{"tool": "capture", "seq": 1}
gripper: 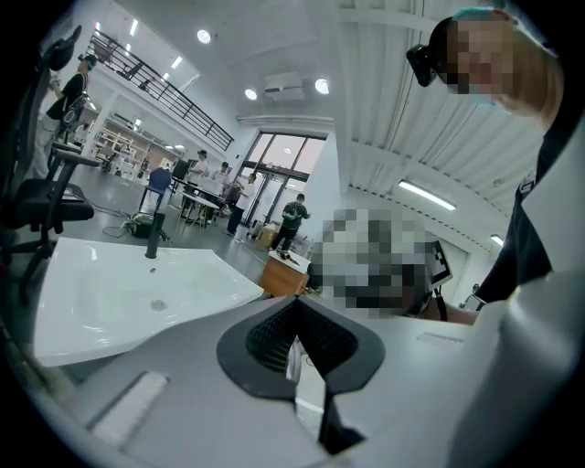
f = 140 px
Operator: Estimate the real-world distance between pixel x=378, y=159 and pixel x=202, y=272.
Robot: 2.67 m
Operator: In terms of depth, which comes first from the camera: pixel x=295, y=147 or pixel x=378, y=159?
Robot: pixel x=378, y=159
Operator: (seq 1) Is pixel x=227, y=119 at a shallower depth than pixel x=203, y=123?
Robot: no
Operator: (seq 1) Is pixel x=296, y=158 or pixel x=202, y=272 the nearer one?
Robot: pixel x=202, y=272
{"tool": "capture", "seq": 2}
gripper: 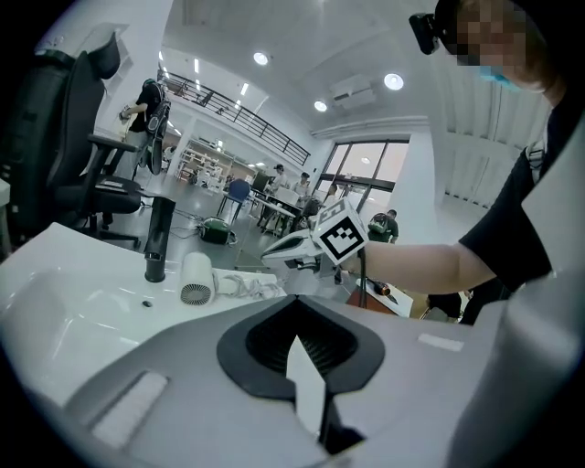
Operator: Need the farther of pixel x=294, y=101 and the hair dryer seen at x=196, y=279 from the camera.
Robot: pixel x=294, y=101
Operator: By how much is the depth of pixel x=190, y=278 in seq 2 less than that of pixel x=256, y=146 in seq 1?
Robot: 5.13 m
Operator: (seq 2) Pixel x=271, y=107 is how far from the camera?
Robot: 4.20 m
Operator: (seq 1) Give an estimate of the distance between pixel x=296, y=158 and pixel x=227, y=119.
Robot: 3.52 m
